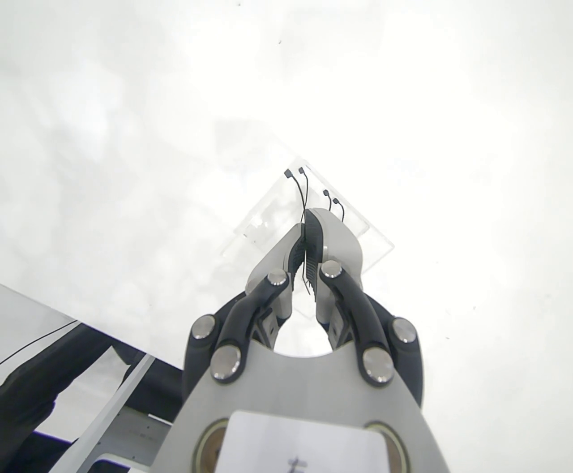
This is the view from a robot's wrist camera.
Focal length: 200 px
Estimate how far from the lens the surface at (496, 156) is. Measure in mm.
164

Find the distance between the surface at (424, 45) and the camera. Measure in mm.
140

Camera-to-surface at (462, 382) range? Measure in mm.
249

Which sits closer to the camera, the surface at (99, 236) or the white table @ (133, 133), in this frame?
white table @ (133, 133)

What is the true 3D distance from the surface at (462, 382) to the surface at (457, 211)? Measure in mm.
229

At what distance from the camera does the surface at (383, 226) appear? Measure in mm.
182

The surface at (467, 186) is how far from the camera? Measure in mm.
172

